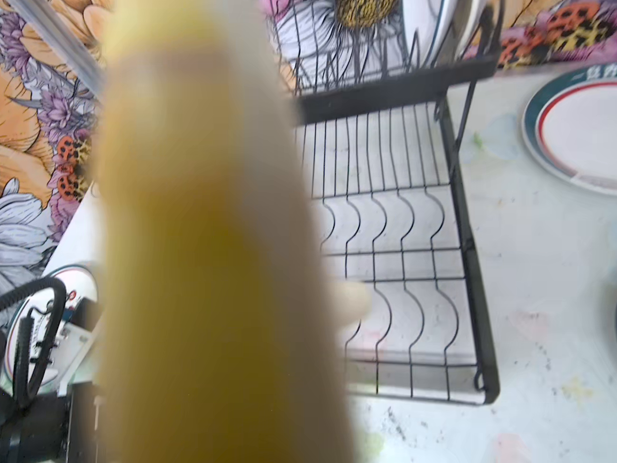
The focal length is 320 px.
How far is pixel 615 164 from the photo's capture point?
0.425 metres

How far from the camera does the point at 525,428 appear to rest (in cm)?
33.5

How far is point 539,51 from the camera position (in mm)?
535

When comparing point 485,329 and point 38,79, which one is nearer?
point 485,329

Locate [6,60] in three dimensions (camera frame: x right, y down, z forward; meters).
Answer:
(-0.584, -0.310, 0.566)

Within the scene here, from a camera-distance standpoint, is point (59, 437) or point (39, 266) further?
point (39, 266)

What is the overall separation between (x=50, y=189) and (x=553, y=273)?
895mm

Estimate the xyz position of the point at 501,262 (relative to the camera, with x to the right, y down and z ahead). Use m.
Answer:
(0.232, 0.036, 0.410)

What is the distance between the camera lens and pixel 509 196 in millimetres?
444

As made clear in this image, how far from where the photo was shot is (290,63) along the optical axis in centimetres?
62.2

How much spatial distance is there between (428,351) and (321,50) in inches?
19.62

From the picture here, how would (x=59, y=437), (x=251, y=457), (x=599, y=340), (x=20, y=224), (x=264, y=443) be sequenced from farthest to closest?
1. (x=20, y=224)
2. (x=599, y=340)
3. (x=59, y=437)
4. (x=251, y=457)
5. (x=264, y=443)

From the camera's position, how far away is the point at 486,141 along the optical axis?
0.489m

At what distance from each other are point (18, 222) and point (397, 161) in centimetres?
73.4

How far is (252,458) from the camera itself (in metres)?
0.156

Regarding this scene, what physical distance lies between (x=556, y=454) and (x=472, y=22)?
0.363 m

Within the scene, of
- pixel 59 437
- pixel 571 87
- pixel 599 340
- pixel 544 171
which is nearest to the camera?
pixel 59 437

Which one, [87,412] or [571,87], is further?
[571,87]

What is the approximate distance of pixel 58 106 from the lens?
25.91 inches

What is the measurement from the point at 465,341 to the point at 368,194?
0.220 m

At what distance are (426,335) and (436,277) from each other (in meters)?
0.069

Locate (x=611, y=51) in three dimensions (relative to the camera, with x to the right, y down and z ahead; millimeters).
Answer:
(442, -249, 517)

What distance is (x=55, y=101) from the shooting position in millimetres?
652
